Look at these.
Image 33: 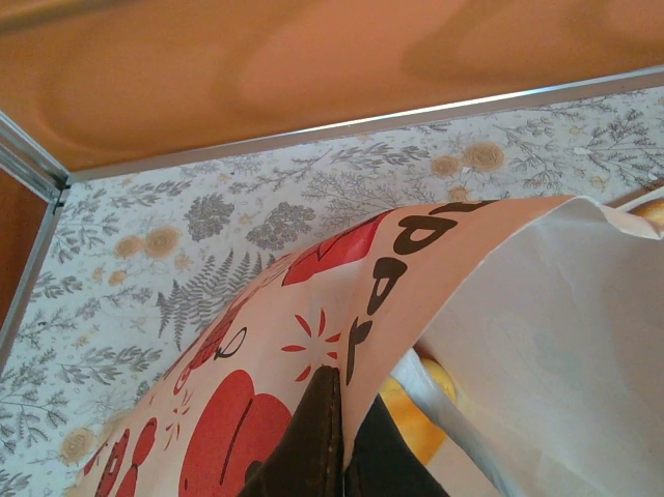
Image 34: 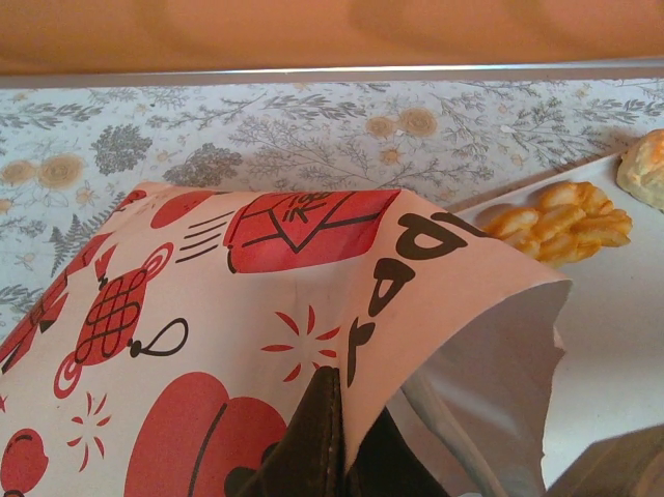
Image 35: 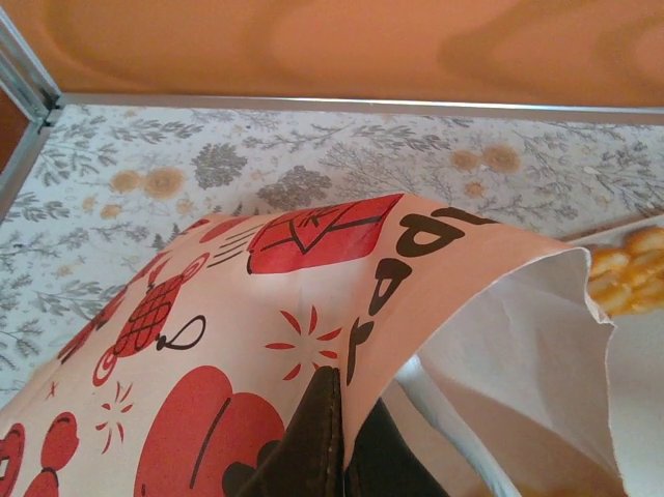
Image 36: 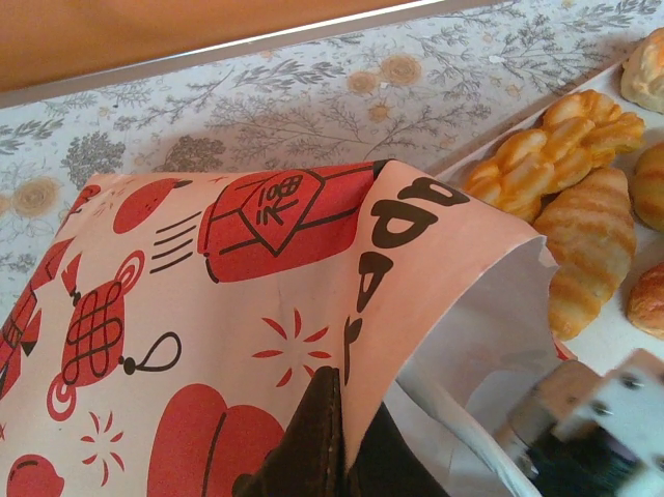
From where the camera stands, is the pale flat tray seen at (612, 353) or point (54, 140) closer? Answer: the pale flat tray seen at (612, 353)
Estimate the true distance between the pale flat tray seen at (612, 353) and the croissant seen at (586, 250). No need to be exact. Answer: 8 centimeters
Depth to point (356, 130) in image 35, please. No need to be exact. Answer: 45 centimeters
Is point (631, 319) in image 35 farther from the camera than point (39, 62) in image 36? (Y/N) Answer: N
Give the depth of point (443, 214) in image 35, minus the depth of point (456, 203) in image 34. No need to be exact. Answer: -27 centimeters
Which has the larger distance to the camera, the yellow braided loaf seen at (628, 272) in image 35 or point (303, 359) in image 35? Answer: the yellow braided loaf seen at (628, 272) in image 35
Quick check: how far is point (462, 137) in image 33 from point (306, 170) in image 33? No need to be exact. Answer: 17 centimeters
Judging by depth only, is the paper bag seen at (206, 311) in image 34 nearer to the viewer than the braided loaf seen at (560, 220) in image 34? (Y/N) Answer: Y
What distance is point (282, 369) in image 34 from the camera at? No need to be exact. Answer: 13 centimeters
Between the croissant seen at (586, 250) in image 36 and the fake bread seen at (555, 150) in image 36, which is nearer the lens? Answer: the croissant
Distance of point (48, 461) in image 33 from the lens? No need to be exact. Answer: 34 centimeters
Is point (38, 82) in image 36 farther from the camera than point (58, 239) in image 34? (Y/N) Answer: Y
